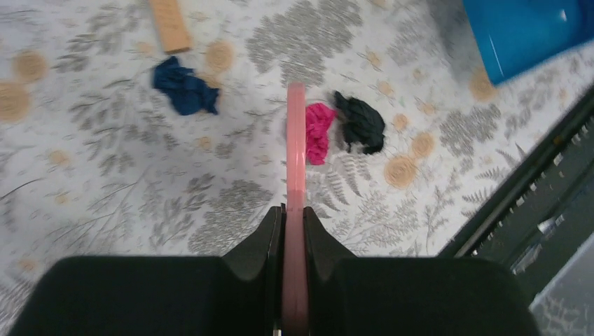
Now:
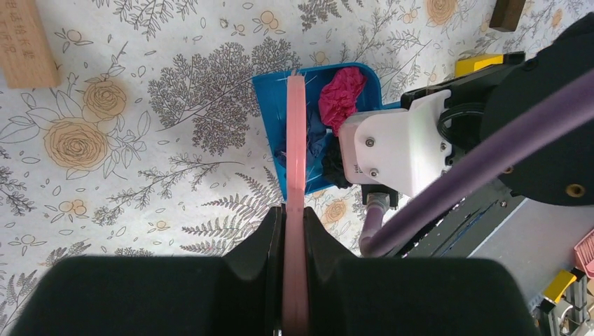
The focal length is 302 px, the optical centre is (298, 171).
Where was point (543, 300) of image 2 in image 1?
out of view
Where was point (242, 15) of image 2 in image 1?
out of view
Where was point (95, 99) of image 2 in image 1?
[212, 58]
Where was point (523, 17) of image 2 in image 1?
out of view
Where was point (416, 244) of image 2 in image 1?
[531, 186]
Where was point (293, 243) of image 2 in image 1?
on the gripper
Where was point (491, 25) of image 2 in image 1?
out of view
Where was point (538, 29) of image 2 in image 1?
out of view
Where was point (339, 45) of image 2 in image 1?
out of view
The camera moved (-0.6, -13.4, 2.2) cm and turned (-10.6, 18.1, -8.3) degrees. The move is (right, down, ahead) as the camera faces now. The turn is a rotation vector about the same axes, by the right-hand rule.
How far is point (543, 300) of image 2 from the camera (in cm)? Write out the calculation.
Same point in image 1: out of view, so can't triangulate
Depth by eye ≈ 72.2 cm
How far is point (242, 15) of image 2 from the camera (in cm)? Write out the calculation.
Same point in image 1: out of view, so can't triangulate
Depth by eye ≈ 24.1 cm
